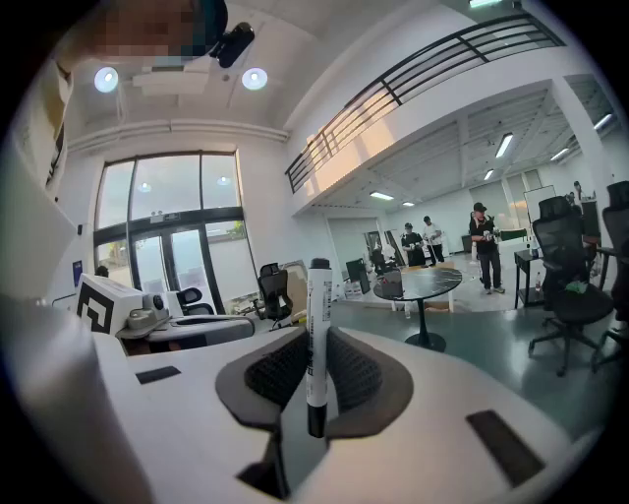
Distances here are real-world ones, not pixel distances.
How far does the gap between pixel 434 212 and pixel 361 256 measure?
13.005ft

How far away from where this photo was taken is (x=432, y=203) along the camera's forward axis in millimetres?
5475

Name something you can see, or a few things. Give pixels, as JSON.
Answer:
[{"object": "white marker", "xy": [317, 324]}]

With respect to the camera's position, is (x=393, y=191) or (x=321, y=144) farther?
(x=393, y=191)

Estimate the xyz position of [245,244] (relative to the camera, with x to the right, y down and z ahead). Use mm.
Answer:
(-1819, -149, 3582)

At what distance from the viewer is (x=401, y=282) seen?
44.91 inches

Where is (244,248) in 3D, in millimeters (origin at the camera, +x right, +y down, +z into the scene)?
(-1831, -48, 3552)

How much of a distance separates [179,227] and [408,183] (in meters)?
6.54

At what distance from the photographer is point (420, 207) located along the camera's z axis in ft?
19.59

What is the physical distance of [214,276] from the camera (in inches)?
118.58

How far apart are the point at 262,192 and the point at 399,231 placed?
6.61 m

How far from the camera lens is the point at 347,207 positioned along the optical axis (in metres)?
5.68

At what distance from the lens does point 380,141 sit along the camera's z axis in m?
1.89

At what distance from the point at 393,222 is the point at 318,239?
4822 mm

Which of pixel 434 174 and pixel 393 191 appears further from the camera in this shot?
pixel 393 191

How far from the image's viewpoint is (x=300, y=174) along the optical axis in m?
3.81

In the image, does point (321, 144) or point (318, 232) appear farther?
point (318, 232)

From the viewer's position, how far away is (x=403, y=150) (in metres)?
2.33
